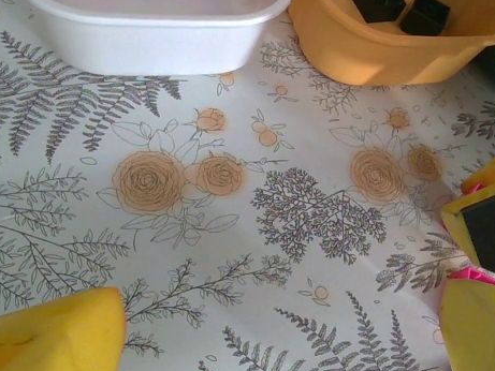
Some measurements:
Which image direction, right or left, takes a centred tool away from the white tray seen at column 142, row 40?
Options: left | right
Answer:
right
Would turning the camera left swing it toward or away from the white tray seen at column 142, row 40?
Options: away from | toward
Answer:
toward
